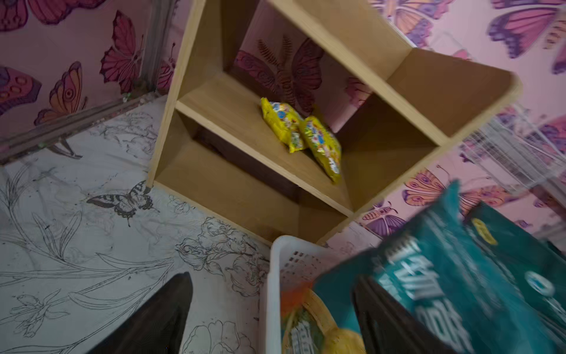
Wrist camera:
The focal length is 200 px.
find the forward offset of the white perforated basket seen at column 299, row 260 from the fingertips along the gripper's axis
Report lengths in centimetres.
16.6 centimeters
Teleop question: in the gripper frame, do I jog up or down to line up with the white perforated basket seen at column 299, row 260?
Down
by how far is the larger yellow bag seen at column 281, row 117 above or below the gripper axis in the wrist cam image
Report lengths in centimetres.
Up 1.7 centimeters
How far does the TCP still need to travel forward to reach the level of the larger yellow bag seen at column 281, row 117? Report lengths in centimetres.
27.3 centimeters
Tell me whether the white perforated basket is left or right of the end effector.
Right
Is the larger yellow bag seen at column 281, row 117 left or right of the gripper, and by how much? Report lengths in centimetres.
Right 1.3 centimeters
